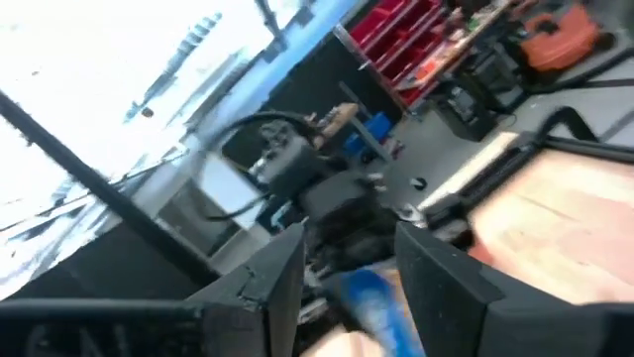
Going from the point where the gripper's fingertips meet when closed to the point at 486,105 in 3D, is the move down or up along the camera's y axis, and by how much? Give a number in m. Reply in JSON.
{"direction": "up", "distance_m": 0.656}

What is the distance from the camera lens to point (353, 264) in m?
0.272

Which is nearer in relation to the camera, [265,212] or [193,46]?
[265,212]

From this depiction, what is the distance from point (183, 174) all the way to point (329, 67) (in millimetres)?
2510

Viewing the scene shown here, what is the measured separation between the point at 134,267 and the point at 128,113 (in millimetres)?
2202

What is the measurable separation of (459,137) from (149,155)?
155.92 inches

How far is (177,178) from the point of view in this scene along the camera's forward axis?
14.952 feet

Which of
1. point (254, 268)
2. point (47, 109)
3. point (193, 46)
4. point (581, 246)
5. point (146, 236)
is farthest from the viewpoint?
point (193, 46)

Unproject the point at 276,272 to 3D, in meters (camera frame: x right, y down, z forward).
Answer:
(-0.009, 0.020, 0.069)

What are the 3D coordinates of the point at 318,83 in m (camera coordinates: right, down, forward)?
(0.006, -1.274, 4.234)

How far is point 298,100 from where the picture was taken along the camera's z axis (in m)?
4.272

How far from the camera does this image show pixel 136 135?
4.289m

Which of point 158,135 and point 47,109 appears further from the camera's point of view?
point 158,135

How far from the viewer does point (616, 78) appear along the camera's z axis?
2009 millimetres

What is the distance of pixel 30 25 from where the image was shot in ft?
8.981

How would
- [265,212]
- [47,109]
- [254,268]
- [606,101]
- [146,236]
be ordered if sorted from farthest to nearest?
[47,109] → [265,212] → [606,101] → [146,236] → [254,268]

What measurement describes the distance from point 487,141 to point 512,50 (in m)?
0.769

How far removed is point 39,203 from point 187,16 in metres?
2.742

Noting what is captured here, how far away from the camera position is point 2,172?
3.070 meters

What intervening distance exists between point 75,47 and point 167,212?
7.884 feet

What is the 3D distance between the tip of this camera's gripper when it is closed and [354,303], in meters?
0.162

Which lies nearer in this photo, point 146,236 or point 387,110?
point 146,236

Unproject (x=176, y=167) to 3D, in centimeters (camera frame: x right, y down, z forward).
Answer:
(-200.6, -18.9, 453.9)

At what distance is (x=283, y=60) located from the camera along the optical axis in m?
4.205

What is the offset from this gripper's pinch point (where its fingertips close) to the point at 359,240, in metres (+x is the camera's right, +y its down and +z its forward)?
(0.025, 0.033, 0.167)

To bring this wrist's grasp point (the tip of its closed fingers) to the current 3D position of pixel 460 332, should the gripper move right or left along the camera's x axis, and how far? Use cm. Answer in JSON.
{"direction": "right", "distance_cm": 1.9}

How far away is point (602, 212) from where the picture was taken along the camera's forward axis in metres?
0.456
